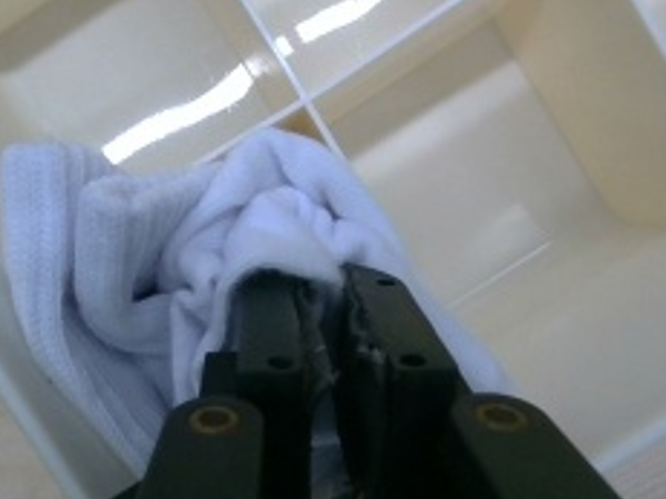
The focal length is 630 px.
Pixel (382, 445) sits 77 mm from the camera.
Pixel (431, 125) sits 161 mm from the camera.
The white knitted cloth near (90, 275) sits 84 mm from the camera.
